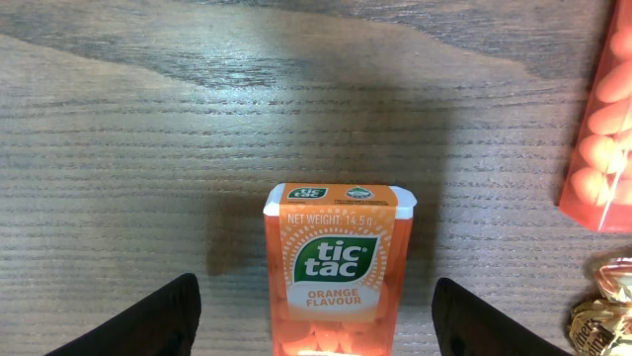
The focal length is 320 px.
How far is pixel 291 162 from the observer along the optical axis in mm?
93

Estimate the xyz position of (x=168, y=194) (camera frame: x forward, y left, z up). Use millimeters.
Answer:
(97, 43, -5)

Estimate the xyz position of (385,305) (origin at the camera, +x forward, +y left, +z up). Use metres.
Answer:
(0.089, -0.021, -0.035)

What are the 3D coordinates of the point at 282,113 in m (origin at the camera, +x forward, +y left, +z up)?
(0.088, 0.007, 0.018)

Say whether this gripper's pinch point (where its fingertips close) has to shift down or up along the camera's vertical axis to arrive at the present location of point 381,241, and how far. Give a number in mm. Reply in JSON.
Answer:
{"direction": "up", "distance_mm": 20}

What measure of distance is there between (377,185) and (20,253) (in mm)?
119

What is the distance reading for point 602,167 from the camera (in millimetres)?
83

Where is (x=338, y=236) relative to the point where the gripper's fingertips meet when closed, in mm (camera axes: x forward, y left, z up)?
(-15, -7, 21)

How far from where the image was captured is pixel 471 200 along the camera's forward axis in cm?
9.5

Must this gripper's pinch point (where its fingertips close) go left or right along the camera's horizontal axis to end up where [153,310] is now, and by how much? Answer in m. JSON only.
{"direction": "left", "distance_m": 0.037}

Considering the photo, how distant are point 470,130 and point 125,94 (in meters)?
0.096

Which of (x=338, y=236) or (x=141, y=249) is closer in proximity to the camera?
(x=338, y=236)

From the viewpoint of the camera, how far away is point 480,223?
97mm

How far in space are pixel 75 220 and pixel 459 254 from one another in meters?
0.122

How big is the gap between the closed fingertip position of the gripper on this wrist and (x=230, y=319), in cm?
3.5

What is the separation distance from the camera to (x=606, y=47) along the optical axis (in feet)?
0.260

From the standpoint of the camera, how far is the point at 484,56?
8.2 centimetres

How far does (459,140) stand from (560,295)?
6.5cm

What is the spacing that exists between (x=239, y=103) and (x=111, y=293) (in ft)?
0.266

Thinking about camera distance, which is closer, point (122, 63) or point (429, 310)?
point (122, 63)

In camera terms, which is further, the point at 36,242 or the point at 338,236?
the point at 36,242

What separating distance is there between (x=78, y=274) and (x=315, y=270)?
0.084 metres

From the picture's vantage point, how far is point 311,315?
91 millimetres

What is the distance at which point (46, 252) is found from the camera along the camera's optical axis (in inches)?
4.16

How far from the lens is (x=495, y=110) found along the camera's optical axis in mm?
86
